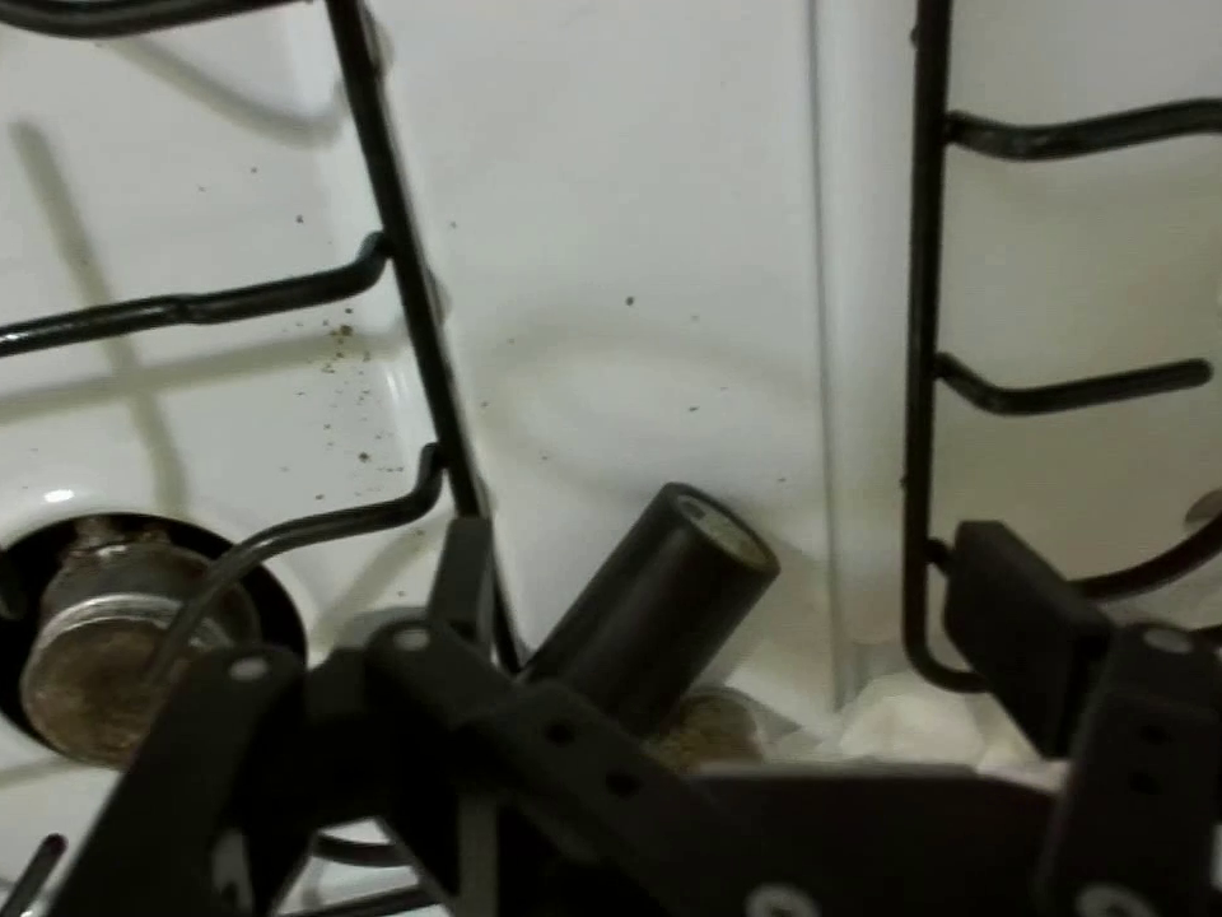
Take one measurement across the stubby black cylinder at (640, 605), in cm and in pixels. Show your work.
True size ~ 4.0 cm
Opposite edges: (597, 571), (710, 659)
Size in pixels = sqrt((710 - 597)**2 + (659 - 571)**2) = 143 px
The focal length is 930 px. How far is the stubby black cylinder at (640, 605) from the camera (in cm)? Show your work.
Distance from the camera = focal length * true size / size in pixels = 930 * 4.0 / 143 = 26.0 cm
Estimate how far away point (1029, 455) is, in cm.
27.4
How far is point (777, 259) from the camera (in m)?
0.239
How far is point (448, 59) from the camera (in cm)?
20.9
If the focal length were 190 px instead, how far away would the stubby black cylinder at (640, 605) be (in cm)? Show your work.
Distance from the camera = focal length * true size / size in pixels = 190 * 4.0 / 143 = 5.3 cm
